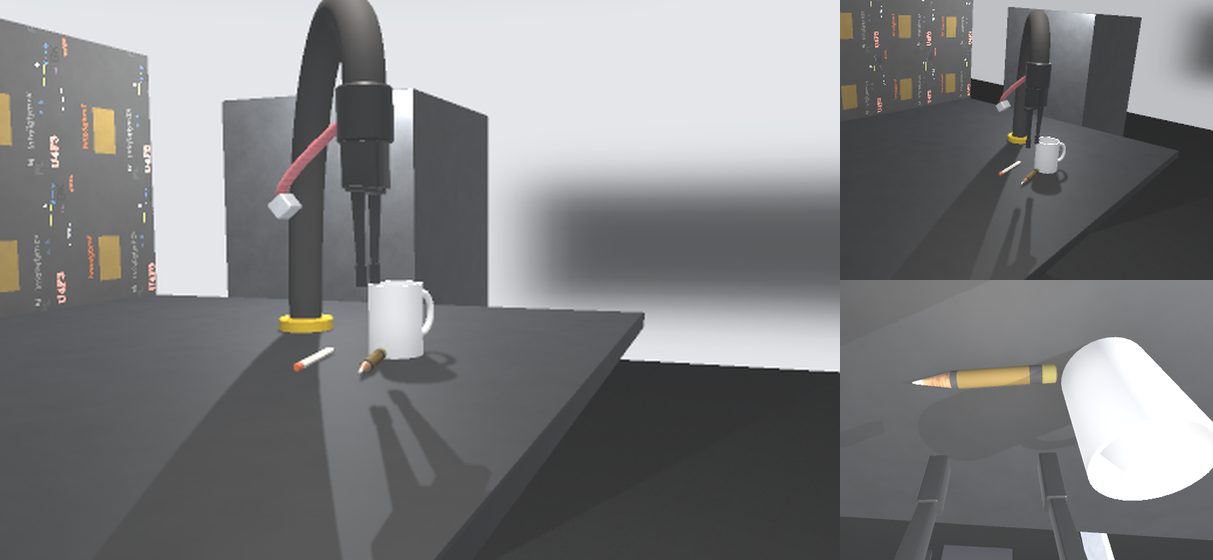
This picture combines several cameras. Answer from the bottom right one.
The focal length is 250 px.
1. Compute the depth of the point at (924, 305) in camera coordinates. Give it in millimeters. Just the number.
179
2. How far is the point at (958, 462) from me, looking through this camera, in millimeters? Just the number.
292
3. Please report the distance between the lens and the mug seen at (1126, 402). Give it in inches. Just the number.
5.7
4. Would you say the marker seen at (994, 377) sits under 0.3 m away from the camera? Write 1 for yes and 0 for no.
1
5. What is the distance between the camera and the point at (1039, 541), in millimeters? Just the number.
2223
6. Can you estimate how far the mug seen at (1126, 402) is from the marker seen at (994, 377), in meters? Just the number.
0.105
